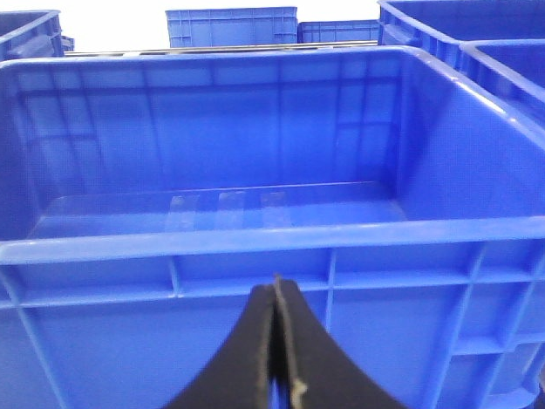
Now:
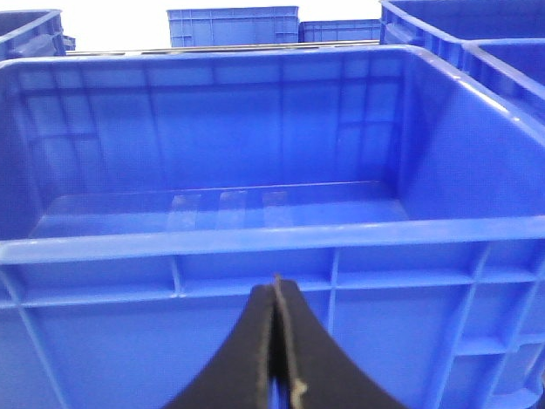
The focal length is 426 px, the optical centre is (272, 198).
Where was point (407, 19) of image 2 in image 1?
[405, 20]
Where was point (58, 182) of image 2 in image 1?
[57, 183]
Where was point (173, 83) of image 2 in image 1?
[172, 84]
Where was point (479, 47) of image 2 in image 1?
[476, 48]
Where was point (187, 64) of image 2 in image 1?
[185, 64]
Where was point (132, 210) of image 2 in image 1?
[131, 211]
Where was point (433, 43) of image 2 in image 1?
[431, 43]
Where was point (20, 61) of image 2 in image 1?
[19, 62]
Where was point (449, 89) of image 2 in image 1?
[446, 90]
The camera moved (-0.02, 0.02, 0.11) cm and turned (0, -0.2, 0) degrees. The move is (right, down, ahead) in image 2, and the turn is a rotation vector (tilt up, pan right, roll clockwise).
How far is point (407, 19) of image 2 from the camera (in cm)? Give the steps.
In image 1: (405, 20)
Lens distortion: small
Without the rotation = (405, 20) rotated by (0, 0.2, 0) degrees = (407, 20)
Parallax in y = 20 - 19 = 1 px, too small to triangulate
Depth by eye ≈ 56.6 cm
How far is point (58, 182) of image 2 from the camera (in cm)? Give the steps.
In image 1: (57, 183)
Lens distortion: small
Without the rotation = (57, 183) rotated by (0, 0.2, 0) degrees = (59, 183)
Parallax in x = 59 - 58 = 1 px, too small to triangulate
Depth by eye ≈ 48.2 cm
